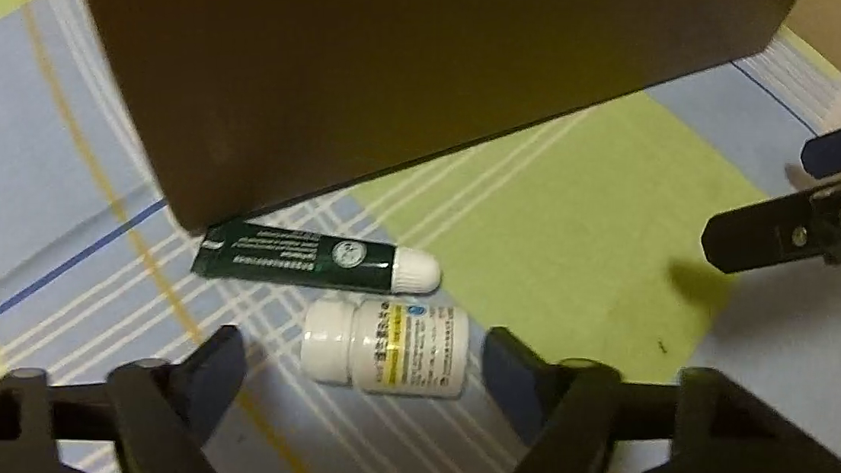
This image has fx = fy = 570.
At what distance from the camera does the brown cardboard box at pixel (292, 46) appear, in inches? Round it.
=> ~6 inches
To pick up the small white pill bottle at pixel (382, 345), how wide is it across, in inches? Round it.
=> ~1 inch
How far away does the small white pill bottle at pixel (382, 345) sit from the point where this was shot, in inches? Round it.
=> ~6 inches
